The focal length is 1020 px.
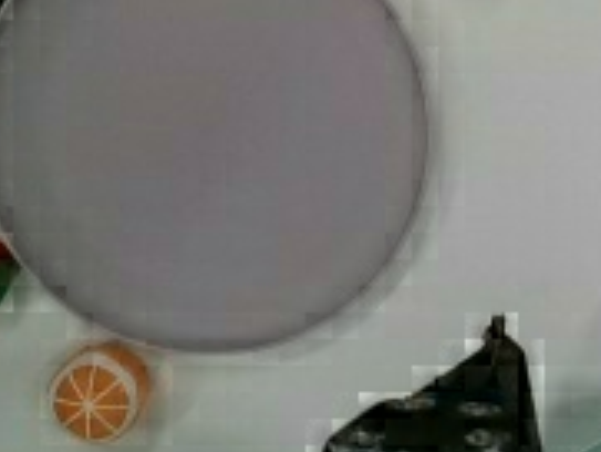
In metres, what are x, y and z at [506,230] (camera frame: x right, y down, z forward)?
(0.109, 0.003, 0.537)

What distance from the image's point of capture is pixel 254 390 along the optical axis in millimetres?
557

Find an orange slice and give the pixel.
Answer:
(101, 393)

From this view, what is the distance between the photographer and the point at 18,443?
576 mm

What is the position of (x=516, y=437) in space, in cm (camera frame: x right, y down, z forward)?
(2.6, 2.5, 12.1)

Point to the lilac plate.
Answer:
(200, 121)

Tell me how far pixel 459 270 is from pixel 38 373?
22.8 cm

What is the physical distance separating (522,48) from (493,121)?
0.138ft

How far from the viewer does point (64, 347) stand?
0.571 meters

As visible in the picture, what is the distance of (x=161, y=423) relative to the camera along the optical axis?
22.26 inches

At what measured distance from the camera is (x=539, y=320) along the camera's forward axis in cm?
53.6

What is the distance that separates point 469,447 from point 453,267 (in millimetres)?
426

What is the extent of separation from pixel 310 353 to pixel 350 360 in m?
0.022

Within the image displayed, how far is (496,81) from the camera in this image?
536 millimetres

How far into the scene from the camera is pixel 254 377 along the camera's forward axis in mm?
557

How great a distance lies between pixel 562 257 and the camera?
533 mm
